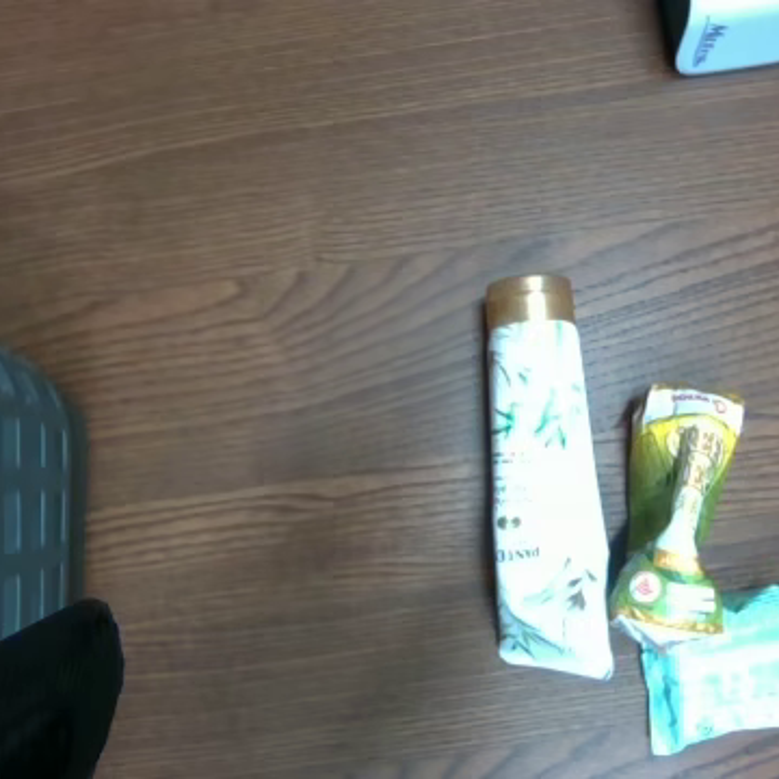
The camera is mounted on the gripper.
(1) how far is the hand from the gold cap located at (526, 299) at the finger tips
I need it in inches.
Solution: Approx. 11.6in.
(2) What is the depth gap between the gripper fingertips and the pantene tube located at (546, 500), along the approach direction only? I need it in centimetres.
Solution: Approx. 22.8cm.
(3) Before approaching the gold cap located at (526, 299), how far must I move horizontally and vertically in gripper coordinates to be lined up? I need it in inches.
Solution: Right by 1.1in, then down by 1.9in.
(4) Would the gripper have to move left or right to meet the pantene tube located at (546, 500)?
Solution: Right.
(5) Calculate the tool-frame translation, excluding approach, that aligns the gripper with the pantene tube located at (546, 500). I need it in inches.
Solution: Right by 1.5in, then down by 5.4in.
